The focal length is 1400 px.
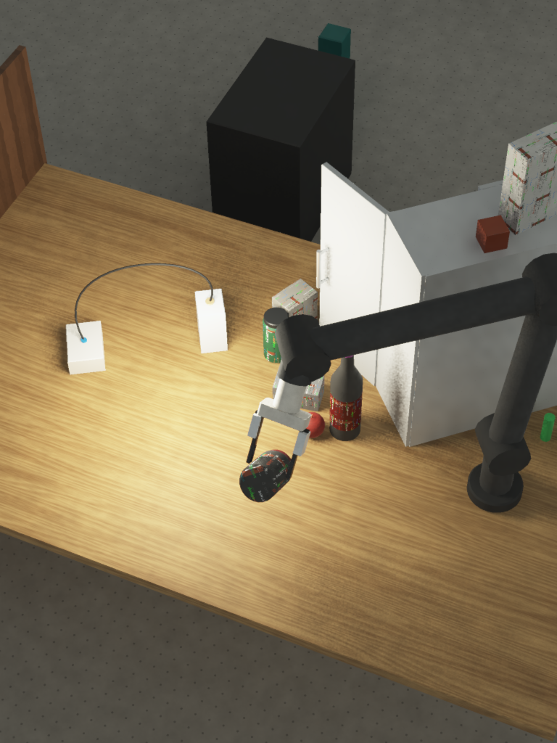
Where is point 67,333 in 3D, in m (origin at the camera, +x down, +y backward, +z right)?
(-0.097, -3.568, -0.538)

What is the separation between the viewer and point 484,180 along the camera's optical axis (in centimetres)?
508.9

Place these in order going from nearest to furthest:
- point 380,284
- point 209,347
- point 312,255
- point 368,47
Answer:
point 380,284 < point 209,347 < point 312,255 < point 368,47

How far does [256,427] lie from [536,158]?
2.674ft

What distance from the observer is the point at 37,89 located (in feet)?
17.90

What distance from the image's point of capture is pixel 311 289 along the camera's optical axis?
3.52m

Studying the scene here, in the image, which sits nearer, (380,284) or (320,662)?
(380,284)

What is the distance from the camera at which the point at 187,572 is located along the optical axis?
10.387ft

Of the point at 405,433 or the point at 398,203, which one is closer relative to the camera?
the point at 405,433

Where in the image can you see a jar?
(265, 476)

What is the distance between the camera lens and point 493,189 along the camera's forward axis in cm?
310.1

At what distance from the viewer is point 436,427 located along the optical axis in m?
3.36

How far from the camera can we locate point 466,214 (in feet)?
10.01

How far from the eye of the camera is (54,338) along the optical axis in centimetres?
362.6

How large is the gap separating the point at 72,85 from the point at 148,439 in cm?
247.1

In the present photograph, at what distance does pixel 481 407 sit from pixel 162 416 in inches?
30.63

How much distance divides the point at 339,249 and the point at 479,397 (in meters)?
0.48

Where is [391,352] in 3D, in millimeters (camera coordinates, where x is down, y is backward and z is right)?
(-44, -3299, 266)
